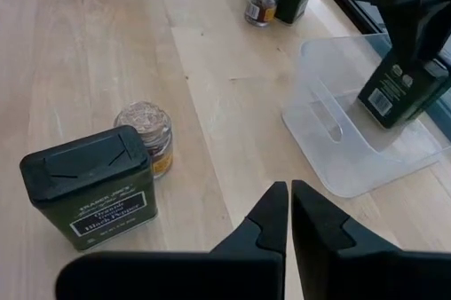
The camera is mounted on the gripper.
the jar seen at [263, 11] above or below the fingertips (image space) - above
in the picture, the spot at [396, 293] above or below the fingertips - below
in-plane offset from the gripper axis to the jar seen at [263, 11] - left: 1 cm, then up: 8 cm
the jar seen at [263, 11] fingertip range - 35 cm
